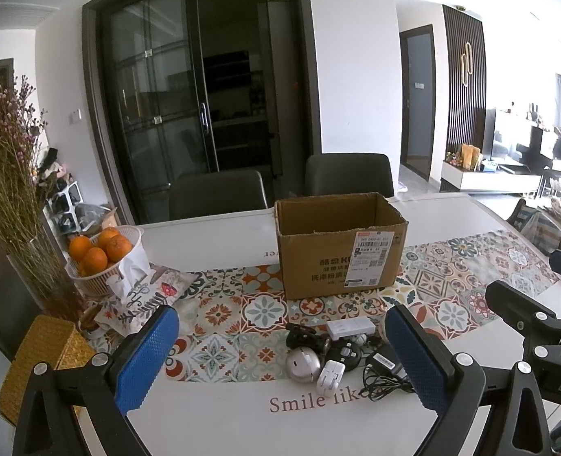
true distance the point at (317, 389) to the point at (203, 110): 65.1 in
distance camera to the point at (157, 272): 19.4 in
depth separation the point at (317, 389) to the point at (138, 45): 34.3 in
